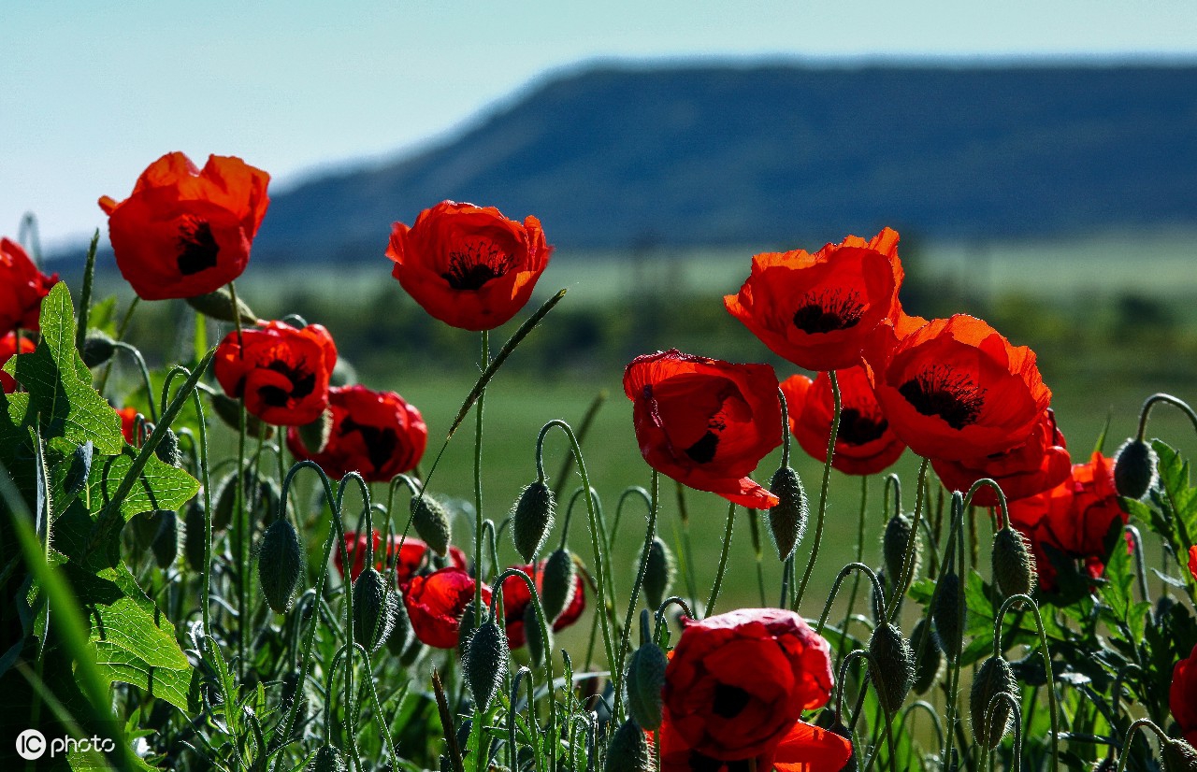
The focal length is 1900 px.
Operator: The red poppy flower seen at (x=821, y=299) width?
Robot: About 5.8 cm
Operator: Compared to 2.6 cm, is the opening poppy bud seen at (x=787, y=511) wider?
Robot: No
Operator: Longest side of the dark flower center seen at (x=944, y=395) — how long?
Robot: About 3.0 cm
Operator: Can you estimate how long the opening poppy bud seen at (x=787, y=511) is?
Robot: About 3.2 cm
